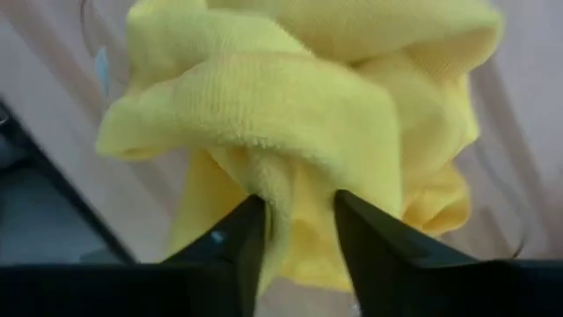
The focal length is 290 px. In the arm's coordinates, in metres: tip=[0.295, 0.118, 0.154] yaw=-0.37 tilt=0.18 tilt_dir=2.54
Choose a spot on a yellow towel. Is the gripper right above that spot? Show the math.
Yellow towel: at (305, 91)
Where the gripper would land: (323, 123)
Offset right in the image ~ -0.001 m
Offset up in the image ~ 0.042 m
Image right, in the arm's axes = (cos(yaw), sin(yaw)) = (cos(-0.37), sin(-0.37)) = (0.932, -0.362)
Image up, in the arm's axes = (-sin(yaw), cos(yaw)) = (0.362, 0.932)
Move = offset right * image right + offset up * image up = -0.001 * (0.932, -0.362) + 0.042 * (0.362, 0.932) = (0.014, 0.040) m
Target = tip + move = (0.295, 0.118) + (0.014, 0.040) = (0.309, 0.158) m
Length of the move = sqrt(0.014**2 + 0.040**2) = 0.042 m
Lined up (within 0.02 m)? 0.042 >= 0.02, so no
